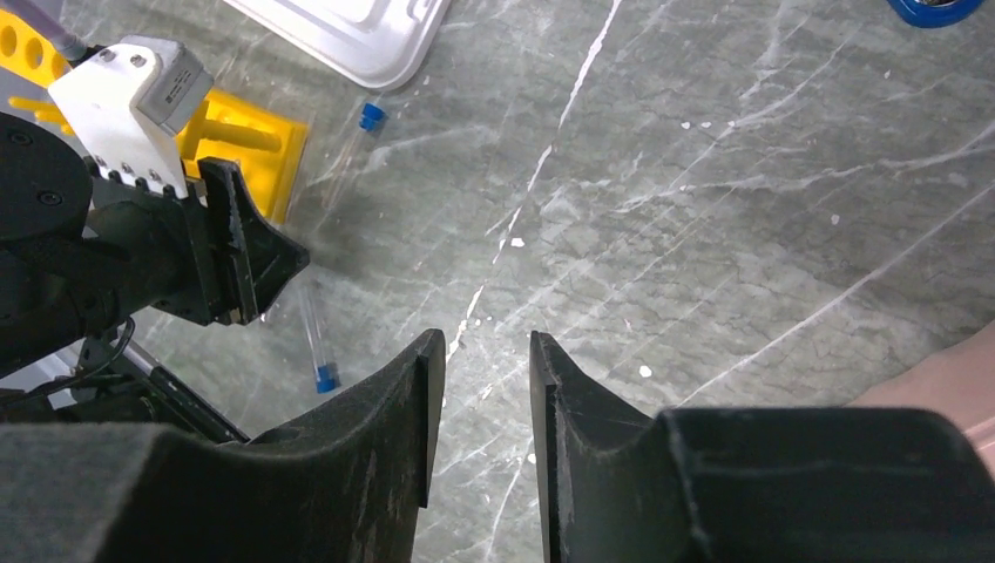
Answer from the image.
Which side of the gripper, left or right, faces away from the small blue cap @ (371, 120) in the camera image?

Right

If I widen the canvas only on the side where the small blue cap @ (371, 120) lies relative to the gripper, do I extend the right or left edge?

Left

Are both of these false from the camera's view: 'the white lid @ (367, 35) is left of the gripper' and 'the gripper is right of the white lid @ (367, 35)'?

No

